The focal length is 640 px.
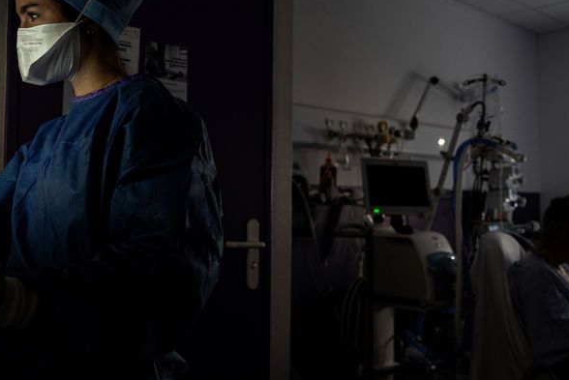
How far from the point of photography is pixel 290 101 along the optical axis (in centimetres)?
234

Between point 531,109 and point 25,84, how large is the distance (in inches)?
173

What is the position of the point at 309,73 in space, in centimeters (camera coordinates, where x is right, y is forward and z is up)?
(13, 341, 63)

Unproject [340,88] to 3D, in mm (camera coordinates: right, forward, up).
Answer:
(313, 3578, 571)

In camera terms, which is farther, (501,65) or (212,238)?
(501,65)

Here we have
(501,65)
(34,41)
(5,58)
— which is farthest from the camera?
(501,65)

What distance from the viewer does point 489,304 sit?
7.73 feet

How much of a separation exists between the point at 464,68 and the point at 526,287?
2503mm

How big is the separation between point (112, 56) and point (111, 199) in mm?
352

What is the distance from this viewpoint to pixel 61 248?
1.03 m

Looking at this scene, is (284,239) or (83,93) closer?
(83,93)

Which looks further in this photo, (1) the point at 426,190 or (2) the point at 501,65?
(2) the point at 501,65

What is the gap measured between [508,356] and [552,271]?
34cm

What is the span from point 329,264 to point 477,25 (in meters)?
2.29

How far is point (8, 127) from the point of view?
1667mm

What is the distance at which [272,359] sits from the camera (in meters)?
2.26

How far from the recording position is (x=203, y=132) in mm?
1051

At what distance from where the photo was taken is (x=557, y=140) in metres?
5.10

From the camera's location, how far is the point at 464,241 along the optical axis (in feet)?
11.2

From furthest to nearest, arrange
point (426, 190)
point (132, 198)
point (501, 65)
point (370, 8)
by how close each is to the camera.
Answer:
1. point (501, 65)
2. point (370, 8)
3. point (426, 190)
4. point (132, 198)

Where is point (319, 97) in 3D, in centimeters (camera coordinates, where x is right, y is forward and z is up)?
(19, 346, 50)

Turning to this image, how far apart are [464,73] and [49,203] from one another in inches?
152

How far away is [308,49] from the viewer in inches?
134
